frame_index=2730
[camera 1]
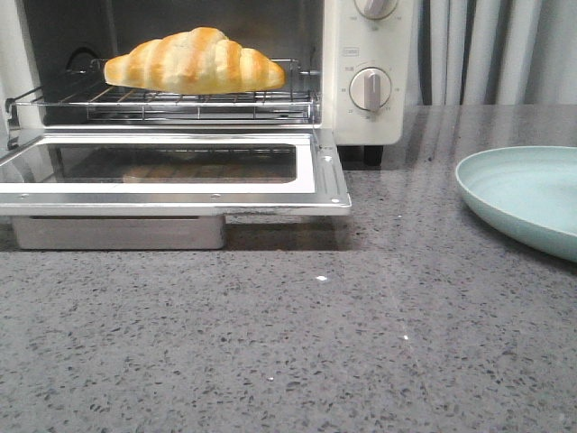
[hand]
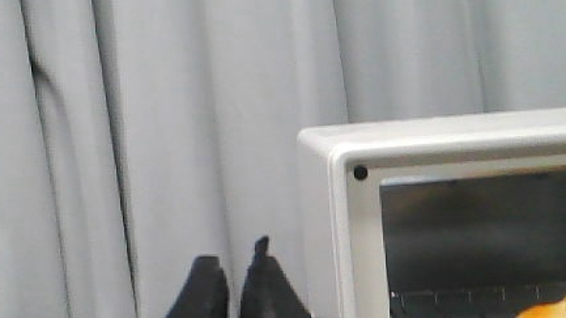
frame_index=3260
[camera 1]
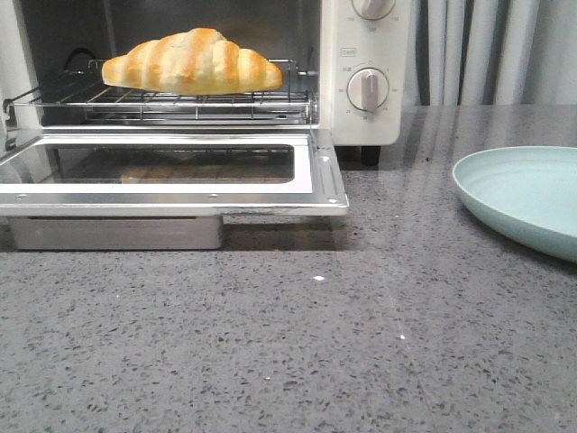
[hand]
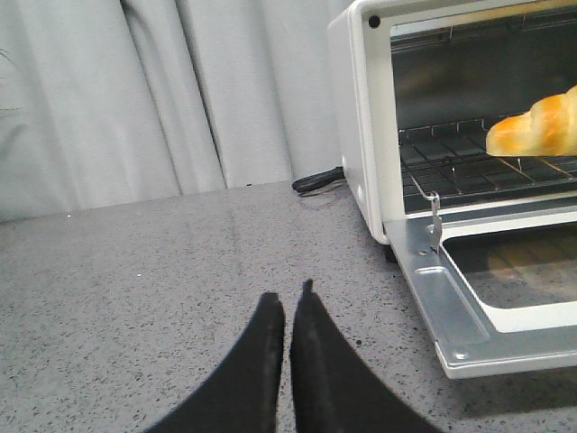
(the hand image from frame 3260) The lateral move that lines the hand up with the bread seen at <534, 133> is 174 millimetres to the right.
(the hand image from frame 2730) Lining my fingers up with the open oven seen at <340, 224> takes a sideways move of 59 millimetres to the right.
